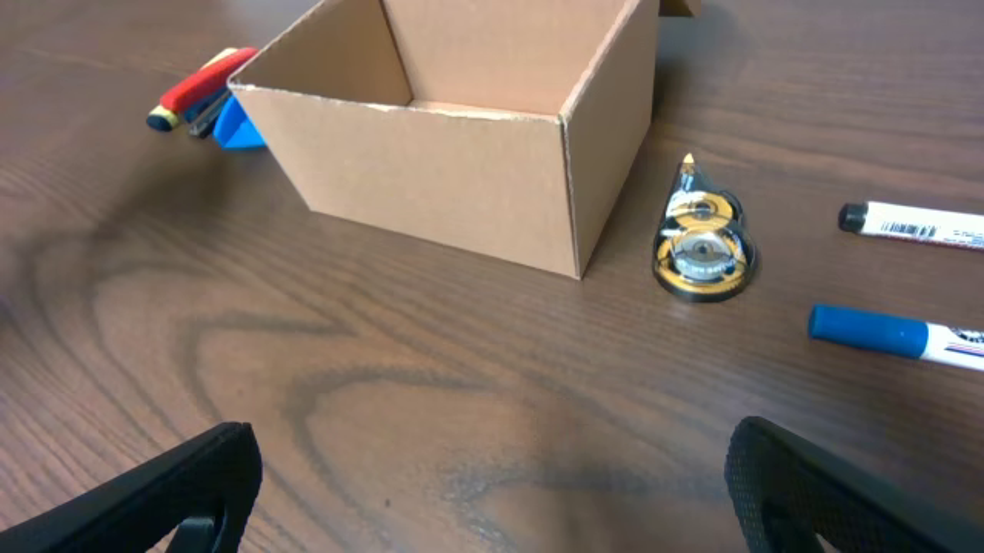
The gap between the jaw tips and the black cap seen at (852, 215) is about 24 cm.
The side offset from the fingertips to the blue cap seen at (869, 331) works out to 16 cm to the right.
The left/right gap between the gripper fingers and the blue-capped whiteboard marker seen at (914, 338) measures 17 cm to the right.
Relative to the camera, the blue cap seen at (869, 331) sits at a depth of 20 cm.
